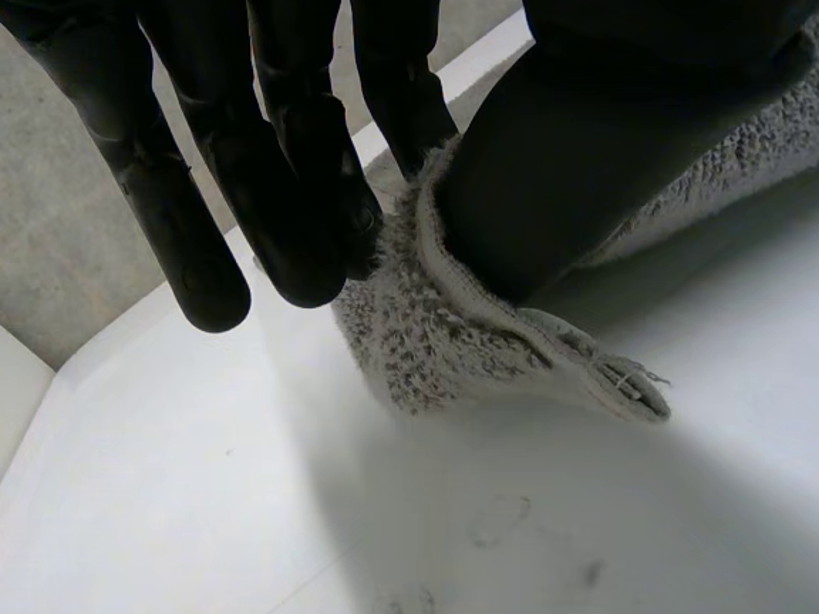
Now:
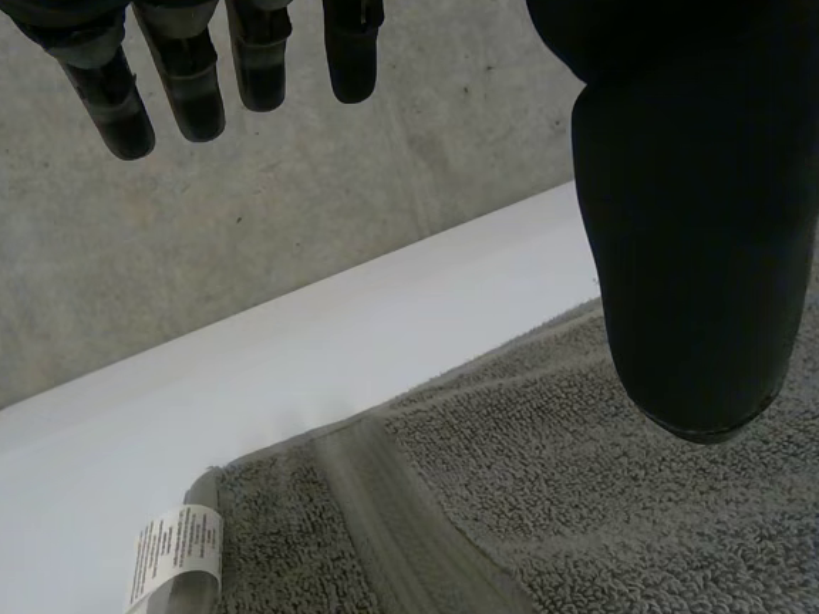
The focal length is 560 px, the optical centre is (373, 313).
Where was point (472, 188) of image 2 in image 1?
[466, 8]
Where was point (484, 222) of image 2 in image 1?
[486, 41]
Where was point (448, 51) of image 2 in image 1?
out of view
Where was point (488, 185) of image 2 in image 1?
[482, 1]
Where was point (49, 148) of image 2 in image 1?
[37, 82]
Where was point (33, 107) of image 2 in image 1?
[7, 42]
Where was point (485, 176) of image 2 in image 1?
out of view
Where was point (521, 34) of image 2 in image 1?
out of view
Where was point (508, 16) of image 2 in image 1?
out of view
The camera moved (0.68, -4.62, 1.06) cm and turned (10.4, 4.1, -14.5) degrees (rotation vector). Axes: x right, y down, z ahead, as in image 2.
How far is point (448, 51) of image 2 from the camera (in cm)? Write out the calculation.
Match in image 1: out of view, so can't triangulate
Depth: about 65.5 cm
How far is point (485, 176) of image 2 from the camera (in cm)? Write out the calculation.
Match in image 1: out of view, so can't triangulate
Depth: about 70.8 cm
